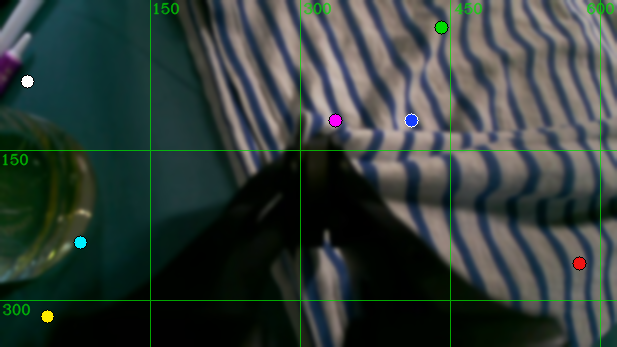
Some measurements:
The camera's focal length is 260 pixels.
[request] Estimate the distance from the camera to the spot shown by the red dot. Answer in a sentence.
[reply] The z-distance from the camera to the spot shown by the red dot is 0.155 m.
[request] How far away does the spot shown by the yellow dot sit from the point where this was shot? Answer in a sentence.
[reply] The depth at the spot shown by the yellow dot is 0.151 m.
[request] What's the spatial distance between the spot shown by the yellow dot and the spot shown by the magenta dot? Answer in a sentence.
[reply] The distance from the spot shown by the yellow dot to the spot shown by the magenta dot is 0.208 m.
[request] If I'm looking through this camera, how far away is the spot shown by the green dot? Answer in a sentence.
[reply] The depth at the spot shown by the green dot is 0.173 m.
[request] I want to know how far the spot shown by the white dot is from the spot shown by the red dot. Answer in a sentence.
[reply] distance from the spot shown by the white dot to the spot shown by the red dot is roughly 0.363 m
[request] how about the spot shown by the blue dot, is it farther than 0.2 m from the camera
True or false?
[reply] False.
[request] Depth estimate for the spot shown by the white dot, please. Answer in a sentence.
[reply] As far as I can tell, the spot shown by the white dot is 0.165 m from the camera.
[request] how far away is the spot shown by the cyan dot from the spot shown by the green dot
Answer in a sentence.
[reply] The estimated distance from the spot shown by the cyan dot to the spot shown by the green dot is 0.266 m.
